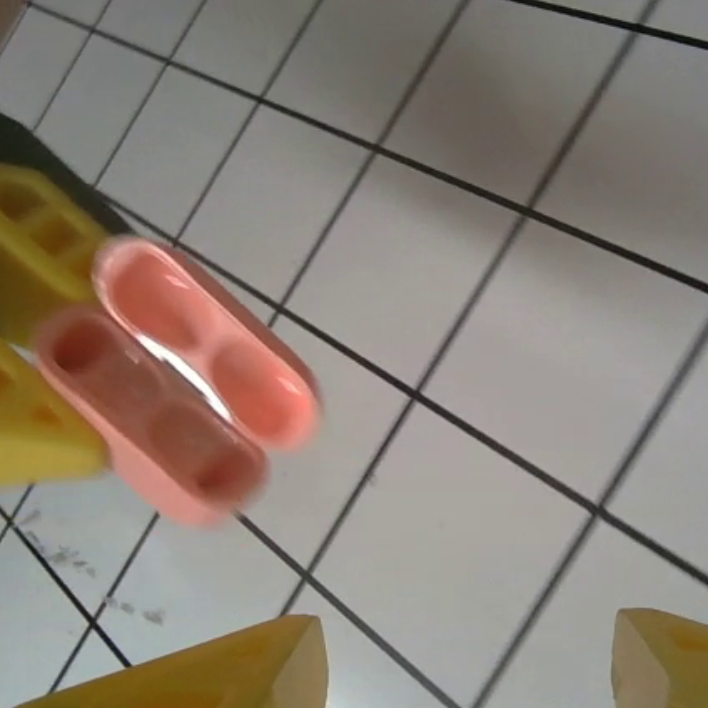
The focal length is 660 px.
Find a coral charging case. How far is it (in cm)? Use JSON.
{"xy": [196, 463], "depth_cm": 15.0}
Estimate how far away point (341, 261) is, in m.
0.34
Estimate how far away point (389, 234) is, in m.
0.34
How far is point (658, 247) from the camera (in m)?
0.28
